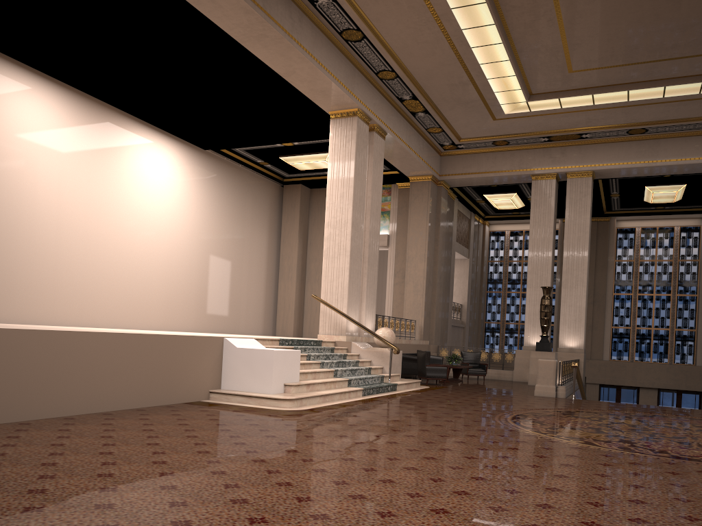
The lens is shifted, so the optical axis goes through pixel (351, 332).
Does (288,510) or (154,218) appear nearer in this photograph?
(288,510)

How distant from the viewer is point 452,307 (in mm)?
22111

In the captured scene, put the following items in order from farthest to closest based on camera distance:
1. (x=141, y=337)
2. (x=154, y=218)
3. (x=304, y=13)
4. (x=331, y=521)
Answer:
1. (x=154, y=218)
2. (x=304, y=13)
3. (x=141, y=337)
4. (x=331, y=521)

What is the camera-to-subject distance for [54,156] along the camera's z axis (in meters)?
13.2

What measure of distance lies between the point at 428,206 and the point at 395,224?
1631 millimetres

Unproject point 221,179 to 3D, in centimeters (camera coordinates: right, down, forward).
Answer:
(-399, -470, 1853)

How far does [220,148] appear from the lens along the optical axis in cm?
1752

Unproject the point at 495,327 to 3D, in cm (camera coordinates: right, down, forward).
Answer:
(626, -20, 2620)

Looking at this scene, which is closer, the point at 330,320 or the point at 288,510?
the point at 288,510

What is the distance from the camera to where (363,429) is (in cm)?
700

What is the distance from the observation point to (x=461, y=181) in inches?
774

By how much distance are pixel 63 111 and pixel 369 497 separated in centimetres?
1285

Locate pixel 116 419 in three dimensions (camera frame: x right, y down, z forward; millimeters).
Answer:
(-2639, 981, 6787)

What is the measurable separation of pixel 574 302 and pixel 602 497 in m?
14.6

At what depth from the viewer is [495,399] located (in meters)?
11.8

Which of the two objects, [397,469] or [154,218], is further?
[154,218]

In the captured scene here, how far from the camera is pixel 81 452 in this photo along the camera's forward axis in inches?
195

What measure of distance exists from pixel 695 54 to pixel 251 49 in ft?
30.4

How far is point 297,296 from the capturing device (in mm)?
21270

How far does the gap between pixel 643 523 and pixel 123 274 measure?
13.9m

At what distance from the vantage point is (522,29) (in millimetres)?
12157

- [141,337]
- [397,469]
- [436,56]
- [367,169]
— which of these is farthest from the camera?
[367,169]

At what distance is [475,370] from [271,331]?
7.61m
